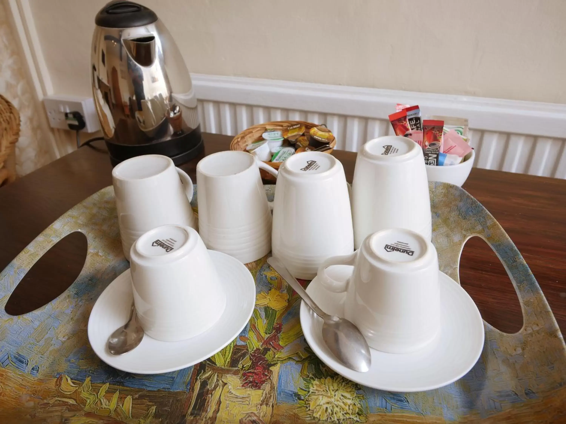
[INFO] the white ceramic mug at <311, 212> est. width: 77 mm
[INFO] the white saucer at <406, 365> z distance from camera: 504 mm
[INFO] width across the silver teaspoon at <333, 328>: 25 mm
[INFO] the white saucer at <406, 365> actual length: 155 mm
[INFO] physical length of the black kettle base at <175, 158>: 141 mm
